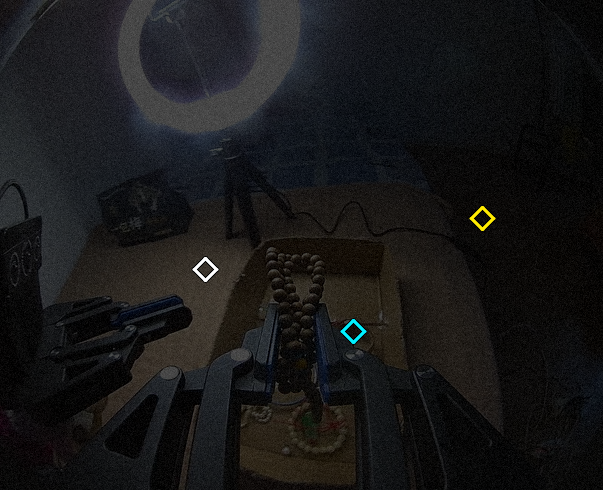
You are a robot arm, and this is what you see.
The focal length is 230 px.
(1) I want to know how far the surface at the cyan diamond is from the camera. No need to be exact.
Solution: around 0.25 meters
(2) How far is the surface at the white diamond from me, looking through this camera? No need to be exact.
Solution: around 0.38 meters
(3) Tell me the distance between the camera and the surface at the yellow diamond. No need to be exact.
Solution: around 0.77 meters
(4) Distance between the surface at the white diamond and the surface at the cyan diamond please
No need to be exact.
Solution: around 0.26 meters
